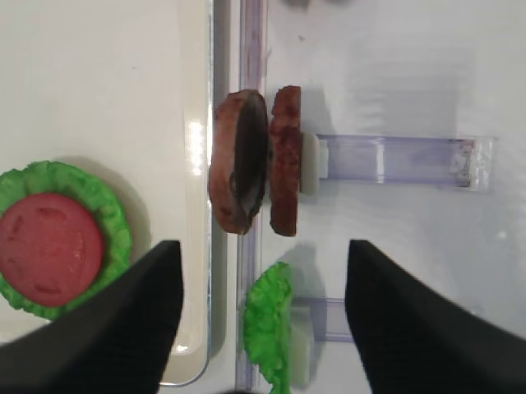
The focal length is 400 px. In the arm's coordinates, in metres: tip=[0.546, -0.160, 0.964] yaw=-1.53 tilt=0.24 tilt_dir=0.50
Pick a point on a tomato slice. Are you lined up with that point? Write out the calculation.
Tomato slice: at (52, 241)
Going straight down, the gripper lands at: (281, 204)
Offset right in the picture ≈ -0.166 m
Offset up in the picture ≈ -0.043 m
Picture right, in the arm's axes = (cos(yaw), sin(yaw)) = (cos(-1.53), sin(-1.53)) = (0.041, -0.999)
Picture up, in the arm's axes = (-sin(yaw), cos(yaw)) = (0.999, 0.041)
Move = offset right × picture right + offset up × picture up = -0.166 × (0.041, -0.999) + (-0.043) × (0.999, 0.041) = (-0.050, 0.164) m
Goal = tip + move = (0.546, -0.160) + (-0.050, 0.164) = (0.496, 0.004) m
Distance to move = √((-0.050)² + 0.164²) = 0.171 m
Lined up (within 0.02 m)? 0.171 ≥ 0.02, so no
